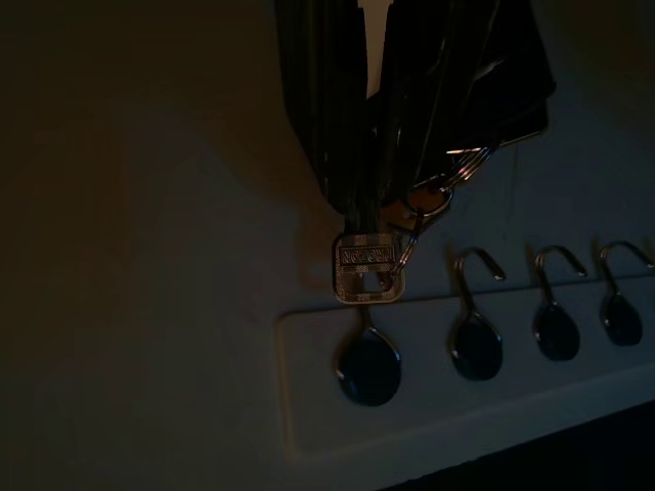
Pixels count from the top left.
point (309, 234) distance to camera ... 4.9 inches.
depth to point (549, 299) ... 6.1 inches.
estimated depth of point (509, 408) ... 5.5 inches.
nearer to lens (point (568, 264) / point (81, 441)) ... Point (81, 441).
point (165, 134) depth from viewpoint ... 4.5 inches.
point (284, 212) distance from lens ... 4.8 inches.
